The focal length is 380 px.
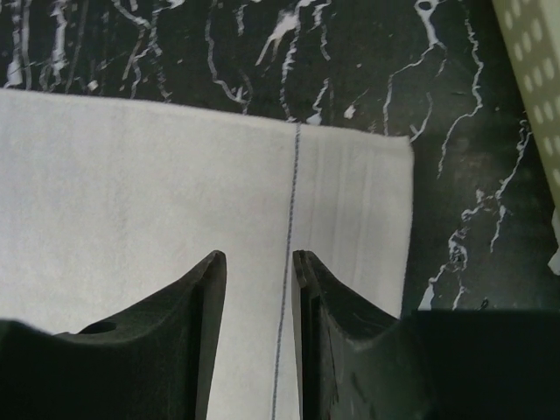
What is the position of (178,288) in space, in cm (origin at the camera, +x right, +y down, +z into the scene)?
(-2.7, 2.1, 10.1)

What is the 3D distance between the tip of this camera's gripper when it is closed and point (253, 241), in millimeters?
100

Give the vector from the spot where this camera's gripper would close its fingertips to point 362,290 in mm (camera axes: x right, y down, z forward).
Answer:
(59, 30, 80)

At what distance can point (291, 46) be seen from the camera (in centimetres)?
22.5

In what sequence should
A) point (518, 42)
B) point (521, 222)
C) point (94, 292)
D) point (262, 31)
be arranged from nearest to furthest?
point (518, 42) < point (521, 222) < point (262, 31) < point (94, 292)

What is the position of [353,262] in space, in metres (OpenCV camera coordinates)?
(0.044, 0.032, 0.228)

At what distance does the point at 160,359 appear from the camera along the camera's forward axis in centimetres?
6.9

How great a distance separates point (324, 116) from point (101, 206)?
0.594 feet

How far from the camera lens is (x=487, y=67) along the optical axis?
0.194 metres

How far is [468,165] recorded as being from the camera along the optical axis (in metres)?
0.202

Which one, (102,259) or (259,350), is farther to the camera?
(102,259)

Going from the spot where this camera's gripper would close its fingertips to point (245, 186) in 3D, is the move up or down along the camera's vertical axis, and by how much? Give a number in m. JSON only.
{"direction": "up", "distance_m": 0.034}

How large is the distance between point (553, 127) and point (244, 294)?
0.192 m

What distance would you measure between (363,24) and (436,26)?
38 millimetres

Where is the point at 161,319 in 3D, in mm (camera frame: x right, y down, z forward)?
(-24, 23, 78)

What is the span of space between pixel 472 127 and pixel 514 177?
3.4cm

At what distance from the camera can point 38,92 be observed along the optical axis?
0.961 ft

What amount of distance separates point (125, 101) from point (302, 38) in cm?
13.3

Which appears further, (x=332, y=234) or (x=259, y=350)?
(x=259, y=350)

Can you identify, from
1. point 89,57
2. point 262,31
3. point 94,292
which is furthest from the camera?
point 94,292

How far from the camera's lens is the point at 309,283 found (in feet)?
0.353

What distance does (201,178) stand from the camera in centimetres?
25.5

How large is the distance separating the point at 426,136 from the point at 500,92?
4.1 cm

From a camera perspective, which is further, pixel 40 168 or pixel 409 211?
pixel 40 168

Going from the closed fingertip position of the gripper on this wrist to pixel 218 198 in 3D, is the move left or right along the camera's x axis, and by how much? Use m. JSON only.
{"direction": "left", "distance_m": 0.032}

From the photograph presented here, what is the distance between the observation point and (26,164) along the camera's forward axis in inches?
12.07

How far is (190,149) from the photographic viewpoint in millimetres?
256
